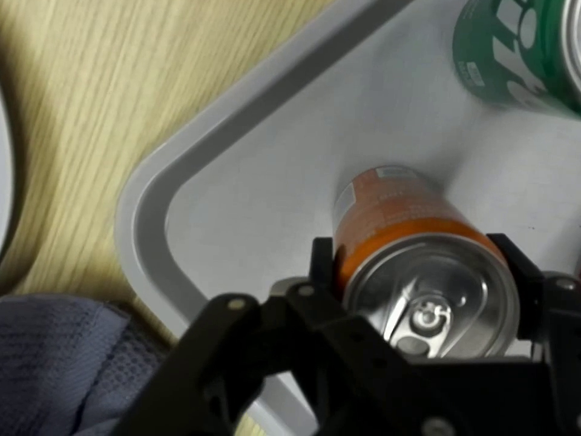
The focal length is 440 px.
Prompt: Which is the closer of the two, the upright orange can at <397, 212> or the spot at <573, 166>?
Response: The upright orange can at <397, 212> is closest.

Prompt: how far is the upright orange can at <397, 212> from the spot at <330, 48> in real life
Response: I'd say 94 mm.

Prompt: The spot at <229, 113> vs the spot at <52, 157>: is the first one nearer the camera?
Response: yes

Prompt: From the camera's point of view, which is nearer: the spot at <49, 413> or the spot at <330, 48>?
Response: the spot at <330, 48>

